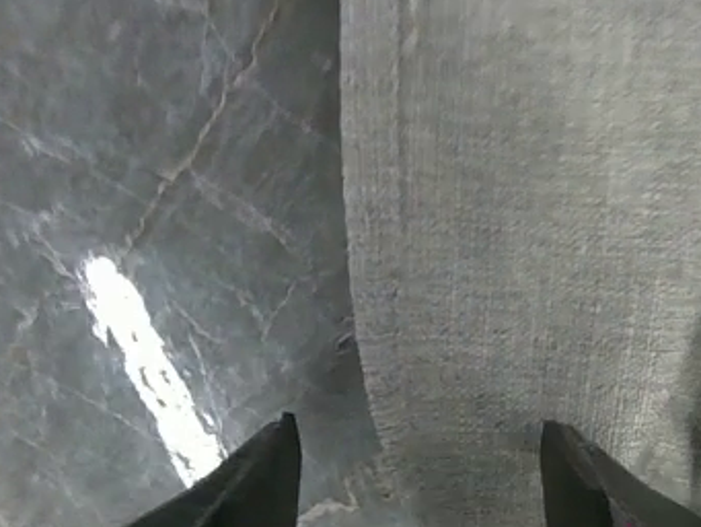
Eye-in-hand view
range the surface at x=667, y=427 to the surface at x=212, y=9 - 113 millimetres
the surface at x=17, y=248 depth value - 157 millimetres
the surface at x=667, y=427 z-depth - 148 millimetres
